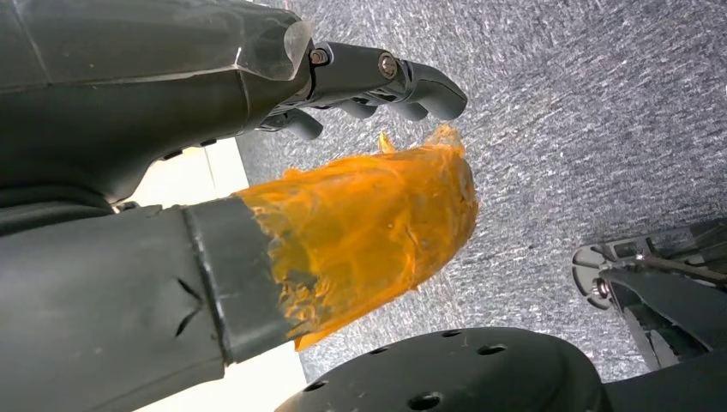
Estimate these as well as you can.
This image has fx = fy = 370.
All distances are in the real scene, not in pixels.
Please determine how far apart the spot at pixel 468,294 and the spot at pixel 661,125 are.
15.8 inches

Identify whichever of the spot at pixel 661,125 and the spot at pixel 468,294 lies farther from the camera.
the spot at pixel 468,294

Estimate depth: the spot at pixel 564,56.
19.3 inches

Measure the straight-line distance from the spot at pixel 538,19 to the spot at pixel 536,59.
2.1 inches

